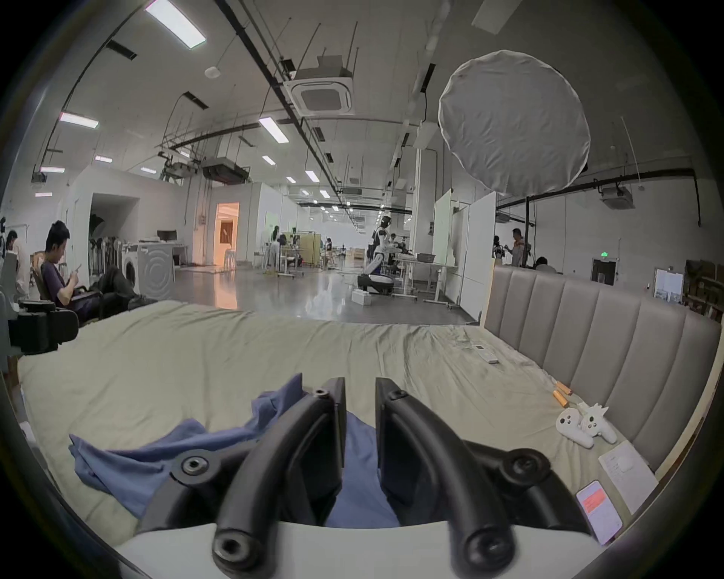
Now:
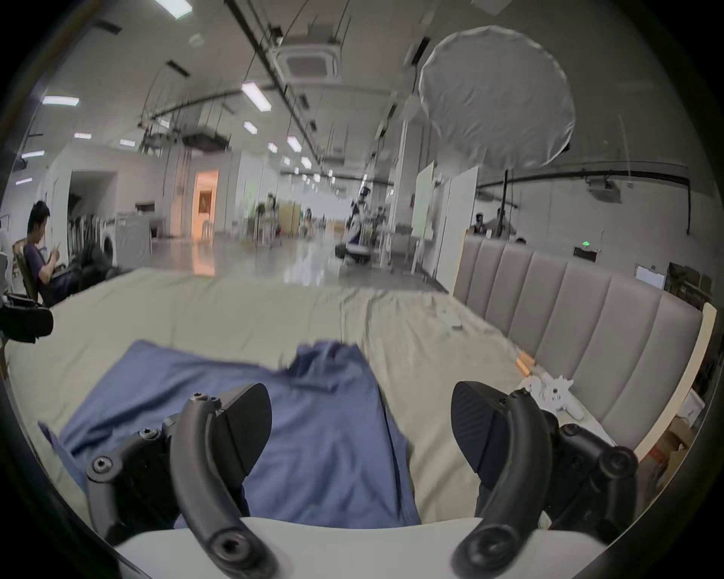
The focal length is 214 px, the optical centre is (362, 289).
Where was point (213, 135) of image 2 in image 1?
[233, 166]
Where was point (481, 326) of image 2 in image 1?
[516, 359]
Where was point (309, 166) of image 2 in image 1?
[327, 197]
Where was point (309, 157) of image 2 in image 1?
[327, 188]
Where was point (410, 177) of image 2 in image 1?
[428, 204]
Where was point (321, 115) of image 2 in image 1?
[337, 146]
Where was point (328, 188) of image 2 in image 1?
[346, 218]
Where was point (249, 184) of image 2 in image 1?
[269, 215]
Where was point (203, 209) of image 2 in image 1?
[224, 239]
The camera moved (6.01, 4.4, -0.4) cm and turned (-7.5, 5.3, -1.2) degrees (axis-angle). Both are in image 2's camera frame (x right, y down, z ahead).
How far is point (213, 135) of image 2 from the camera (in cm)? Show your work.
Match in image 1: (233, 166)
Lens distortion: too large to triangulate
Estimated depth ≈ 439.6 cm
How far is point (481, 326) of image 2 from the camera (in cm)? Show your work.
Match in image 1: (516, 359)
Lens distortion: too large to triangulate
Estimated depth ≈ 75.1 cm
